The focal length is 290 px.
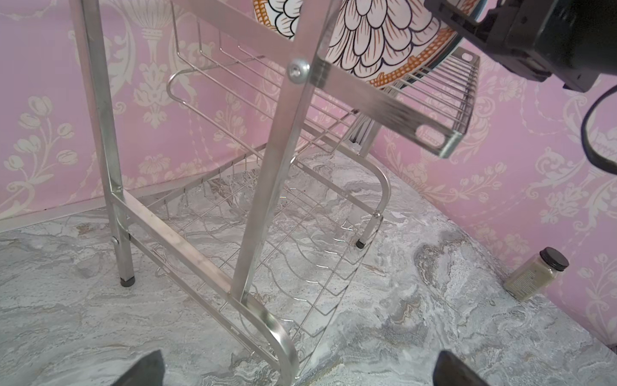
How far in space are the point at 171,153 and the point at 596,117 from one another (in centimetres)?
78.2

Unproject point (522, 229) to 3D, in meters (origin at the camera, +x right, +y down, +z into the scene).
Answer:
(0.491, 0.079, 0.679)

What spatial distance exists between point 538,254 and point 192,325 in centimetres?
61.3

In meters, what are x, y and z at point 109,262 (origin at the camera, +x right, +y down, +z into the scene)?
(-0.264, 0.087, 0.368)

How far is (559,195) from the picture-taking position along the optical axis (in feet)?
2.040

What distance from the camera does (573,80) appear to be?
0.168 metres

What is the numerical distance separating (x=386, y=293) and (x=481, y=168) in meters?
0.421

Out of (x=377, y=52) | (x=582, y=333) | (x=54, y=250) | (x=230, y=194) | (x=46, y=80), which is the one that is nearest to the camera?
(x=377, y=52)

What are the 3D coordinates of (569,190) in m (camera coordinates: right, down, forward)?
(0.532, -0.003, 0.610)

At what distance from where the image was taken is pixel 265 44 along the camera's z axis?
0.127m

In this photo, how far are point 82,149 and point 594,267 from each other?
95.1cm

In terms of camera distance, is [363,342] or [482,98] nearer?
[363,342]

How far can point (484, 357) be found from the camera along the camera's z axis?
45.3 centimetres

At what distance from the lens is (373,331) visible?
424 mm

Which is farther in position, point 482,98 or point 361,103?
point 482,98

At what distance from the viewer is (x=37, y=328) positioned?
292mm

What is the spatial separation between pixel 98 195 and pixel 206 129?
200 mm

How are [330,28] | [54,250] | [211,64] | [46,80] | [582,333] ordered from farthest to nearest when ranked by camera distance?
[582,333] → [211,64] → [54,250] → [46,80] → [330,28]

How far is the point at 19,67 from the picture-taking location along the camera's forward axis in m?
0.307

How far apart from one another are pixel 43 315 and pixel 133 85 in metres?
0.285

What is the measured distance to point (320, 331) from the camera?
39.7 centimetres

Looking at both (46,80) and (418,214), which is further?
(418,214)

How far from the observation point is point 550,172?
0.625 m
